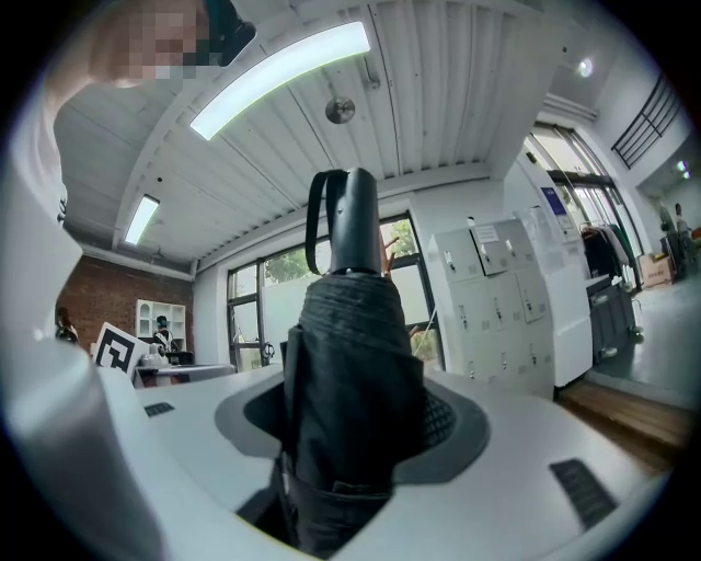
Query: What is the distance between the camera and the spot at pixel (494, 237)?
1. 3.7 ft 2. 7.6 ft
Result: 1
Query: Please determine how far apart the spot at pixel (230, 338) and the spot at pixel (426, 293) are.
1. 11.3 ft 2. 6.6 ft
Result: 1
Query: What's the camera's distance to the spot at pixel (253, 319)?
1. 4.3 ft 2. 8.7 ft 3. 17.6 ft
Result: 2
